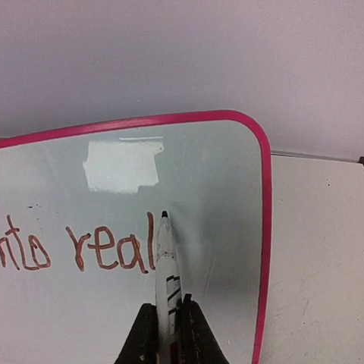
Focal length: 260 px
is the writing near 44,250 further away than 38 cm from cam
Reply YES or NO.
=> NO
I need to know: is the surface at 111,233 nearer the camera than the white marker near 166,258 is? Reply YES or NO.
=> NO
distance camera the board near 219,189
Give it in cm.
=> Depth: 15.9 cm.
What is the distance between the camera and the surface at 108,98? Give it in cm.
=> About 54.5 cm.
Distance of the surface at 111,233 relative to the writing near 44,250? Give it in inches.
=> Approximately 2.1 in.
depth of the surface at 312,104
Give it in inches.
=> About 18.1 in.
